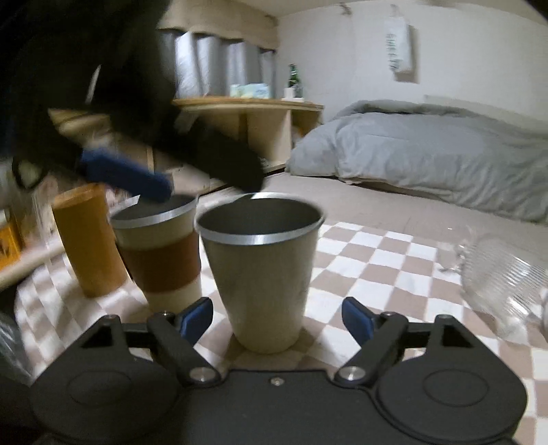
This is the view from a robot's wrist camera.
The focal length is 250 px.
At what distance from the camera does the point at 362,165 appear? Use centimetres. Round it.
86
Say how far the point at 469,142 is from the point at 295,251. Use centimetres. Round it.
98
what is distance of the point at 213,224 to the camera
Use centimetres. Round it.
17
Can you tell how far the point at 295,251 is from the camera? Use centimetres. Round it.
14
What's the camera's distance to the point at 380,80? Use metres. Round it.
1.05
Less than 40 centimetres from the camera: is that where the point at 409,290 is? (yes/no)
Yes.
